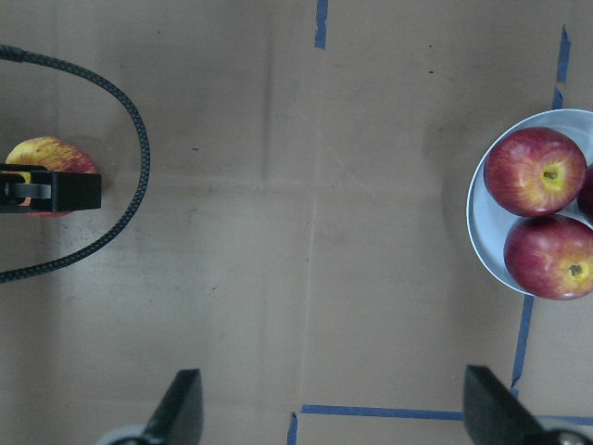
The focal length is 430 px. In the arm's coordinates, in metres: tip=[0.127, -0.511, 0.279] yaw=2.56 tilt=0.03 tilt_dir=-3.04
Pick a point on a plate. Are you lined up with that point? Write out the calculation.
Plate: pixel (491, 222)
Spot straight below the gripper: (307, 257)
Offset right in the picture ≈ 0.181 m
Offset up in the picture ≈ 0.032 m
Picture right, in the arm's axes = (cos(yaw), sin(yaw)) = (cos(2.56), sin(2.56)) = (-0.836, 0.549)
Picture up, in the arm's axes = (-sin(yaw), cos(yaw)) = (-0.549, -0.836)
Move = offset right · picture right + offset up · picture up = 0.181 · (-0.836, 0.549) + 0.032 · (-0.549, -0.836) = (-0.169, 0.073) m
New position = tip + move = (0.127, -0.511) + (-0.169, 0.073) = (-0.042, -0.438) m
Distance to move = √((-0.169)² + 0.073²) = 0.184 m
Lined up (within 0.02 m)? 0.184 ≥ 0.02, so no
